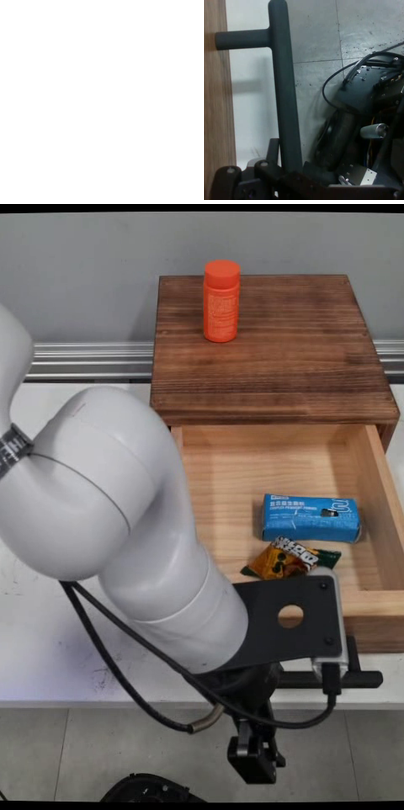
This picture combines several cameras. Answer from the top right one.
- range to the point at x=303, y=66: 85.3 centimetres.
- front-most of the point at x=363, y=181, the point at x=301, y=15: The point at x=363, y=181.
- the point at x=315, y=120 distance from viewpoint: 83.5 centimetres.
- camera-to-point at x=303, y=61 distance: 85.5 centimetres.
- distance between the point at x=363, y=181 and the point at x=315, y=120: 34.3 centimetres.
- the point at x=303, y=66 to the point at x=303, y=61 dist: 1.7 centimetres.
